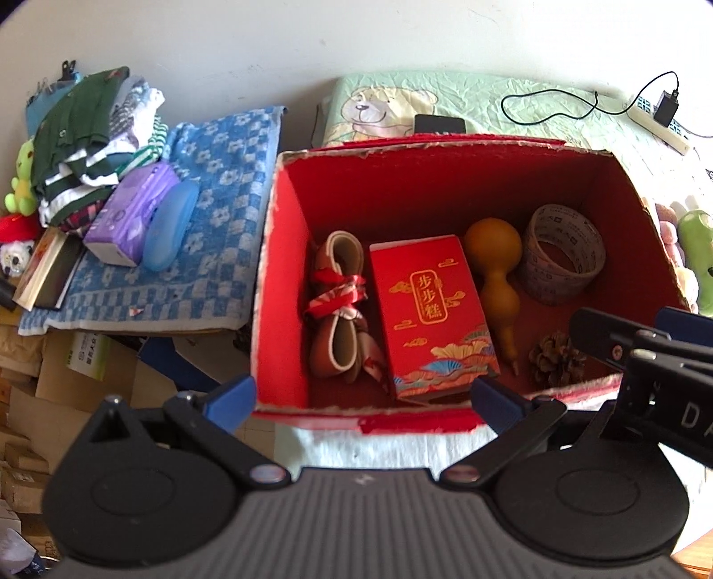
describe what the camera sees A gripper is over an open red box holding several items, with folded clothes on a cloth to the left and a pale green sheet behind.
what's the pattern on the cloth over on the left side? It has a blue and white checked pattern.
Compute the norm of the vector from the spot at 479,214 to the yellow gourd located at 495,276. roughly 6.8 cm
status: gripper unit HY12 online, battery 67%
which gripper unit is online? The gripper unit online is HY12.
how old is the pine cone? Can't tell from a photo.
